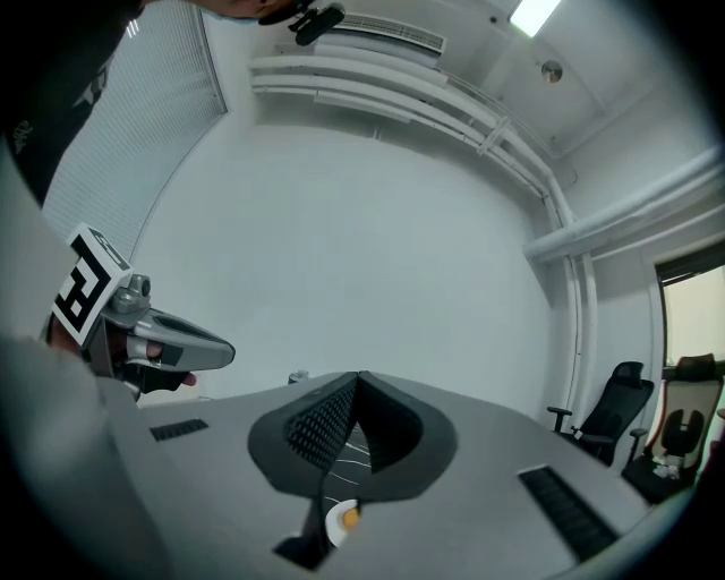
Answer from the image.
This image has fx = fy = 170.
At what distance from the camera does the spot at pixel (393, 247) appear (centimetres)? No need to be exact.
102 centimetres
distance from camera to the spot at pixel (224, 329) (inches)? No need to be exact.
29 inches
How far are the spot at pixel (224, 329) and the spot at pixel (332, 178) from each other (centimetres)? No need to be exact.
114 centimetres
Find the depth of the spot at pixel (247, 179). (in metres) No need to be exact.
0.93 metres
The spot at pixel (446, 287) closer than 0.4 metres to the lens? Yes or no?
no
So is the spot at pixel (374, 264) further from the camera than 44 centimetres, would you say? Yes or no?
yes
